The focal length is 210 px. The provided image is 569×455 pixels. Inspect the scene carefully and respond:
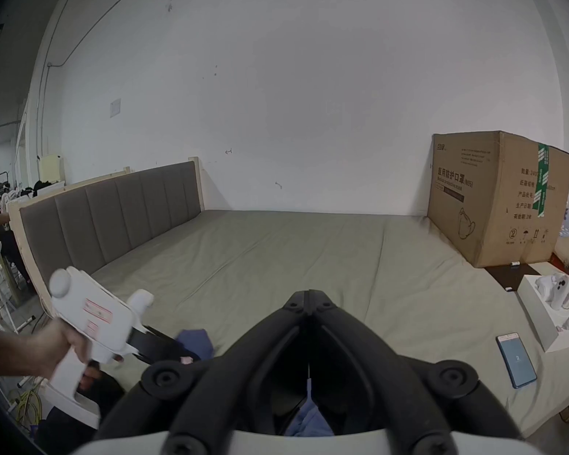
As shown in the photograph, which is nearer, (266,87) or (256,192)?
(266,87)

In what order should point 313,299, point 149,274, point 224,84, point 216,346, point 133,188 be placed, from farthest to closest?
1. point 224,84
2. point 133,188
3. point 149,274
4. point 216,346
5. point 313,299

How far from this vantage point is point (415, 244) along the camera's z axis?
29.76 inches

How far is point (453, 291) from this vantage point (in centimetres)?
46.3

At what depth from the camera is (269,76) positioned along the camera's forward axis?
1013 mm

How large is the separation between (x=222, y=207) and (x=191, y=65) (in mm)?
1081

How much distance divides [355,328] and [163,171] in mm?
1253

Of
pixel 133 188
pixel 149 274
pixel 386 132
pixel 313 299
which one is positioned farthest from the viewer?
pixel 386 132

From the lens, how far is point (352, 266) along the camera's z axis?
0.67m

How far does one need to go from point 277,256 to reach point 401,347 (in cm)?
52.3

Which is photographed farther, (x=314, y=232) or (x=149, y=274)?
(x=314, y=232)

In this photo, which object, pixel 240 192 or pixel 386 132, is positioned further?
pixel 240 192

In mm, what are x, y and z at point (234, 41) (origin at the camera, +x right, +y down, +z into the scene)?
(-370, -1197, 961)

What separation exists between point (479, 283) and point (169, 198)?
1.50 meters

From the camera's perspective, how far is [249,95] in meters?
1.09

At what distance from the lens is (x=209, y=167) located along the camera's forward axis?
52.83 inches

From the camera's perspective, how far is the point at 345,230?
95.5 cm

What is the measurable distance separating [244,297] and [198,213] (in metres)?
1.00

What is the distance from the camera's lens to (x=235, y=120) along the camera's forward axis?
3.849 feet

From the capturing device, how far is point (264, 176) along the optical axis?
126.0cm

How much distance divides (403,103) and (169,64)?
5.604ft

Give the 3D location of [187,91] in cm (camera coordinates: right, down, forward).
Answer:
(-72.4, -94.3, 117.2)

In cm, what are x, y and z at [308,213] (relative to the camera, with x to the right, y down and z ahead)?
(14.4, -8.4, 122.7)
